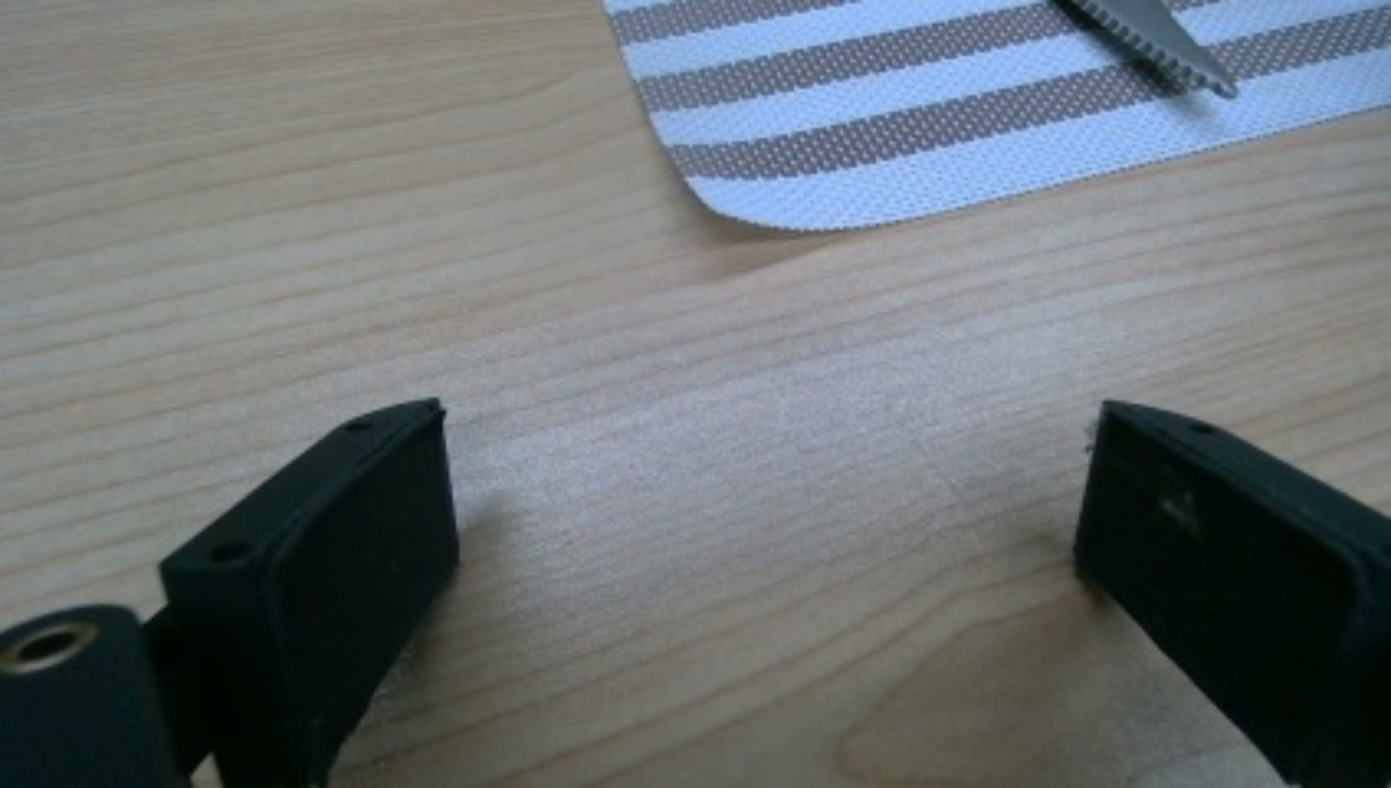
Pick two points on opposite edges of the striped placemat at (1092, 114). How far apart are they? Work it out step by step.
Real span ≈ 13.9 cm
Edge pixels: (651, 114), (1349, 114)
Apparent span = 1349 - 651 = 698 px
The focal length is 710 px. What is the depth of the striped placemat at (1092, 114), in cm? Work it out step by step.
Depth = focal length · real span / apparent span = 710 · 13.9 / 698 = 14.1 cm
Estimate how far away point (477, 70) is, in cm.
14.2
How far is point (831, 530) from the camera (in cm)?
10.0
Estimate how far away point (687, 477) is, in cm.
10.3
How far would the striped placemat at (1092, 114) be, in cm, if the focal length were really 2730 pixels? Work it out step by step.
Depth = focal length · real span / apparent span = 2730 · 13.9 / 698 = 54.4 cm
